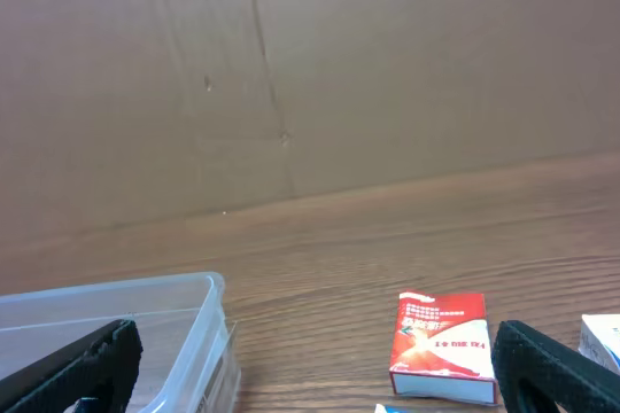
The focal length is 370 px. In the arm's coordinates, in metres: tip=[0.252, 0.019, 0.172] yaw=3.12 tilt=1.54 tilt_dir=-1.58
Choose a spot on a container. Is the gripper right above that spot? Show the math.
Container: pixel (9, 328)
Where the gripper would land: below the image
Gap right in the image: about -0.312 m
Gap up in the image: about 0.182 m
Image right, in the arm's axes = (cos(yaw), sin(yaw)) = (cos(3.12), sin(3.12)) = (-1.000, 0.022)
Image up, in the arm's axes = (-sin(yaw), cos(yaw)) = (-0.022, -1.000)
Move = gap right * image right + gap up * image up = -0.312 * (-1.000, 0.022) + 0.182 * (-0.022, -1.000) = (0.308, -0.189) m
Goal = tip + move = (0.252, 0.019) + (0.308, -0.189) = (0.560, -0.170) m
Length of the move = sqrt(0.308^2 + (-0.189)^2) = 0.361 m
Lined up (within 0.02 m)? 0.361 >= 0.02, so no
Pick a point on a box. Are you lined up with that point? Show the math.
Box: pixel (441, 353)
Where the gripper would land: below the image
Gap right in the image: about 0.064 m
Gap up in the image: about 0.127 m
Image right, in the arm's axes = (cos(yaw), sin(yaw)) = (cos(3.12), sin(3.12)) = (-1.000, 0.022)
Image up, in the arm's axes = (-sin(yaw), cos(yaw)) = (-0.022, -1.000)
Move = gap right * image right + gap up * image up = 0.064 * (-1.000, 0.022) + 0.127 * (-0.022, -1.000) = (-0.067, -0.126) m
Goal = tip + move = (0.252, 0.019) + (-0.067, -0.126) = (0.185, -0.107) m
Length of the move = sqrt((-0.067)^2 + (-0.126)^2) = 0.143 m
Lined up (within 0.02 m)? 0.143 >= 0.02, so no
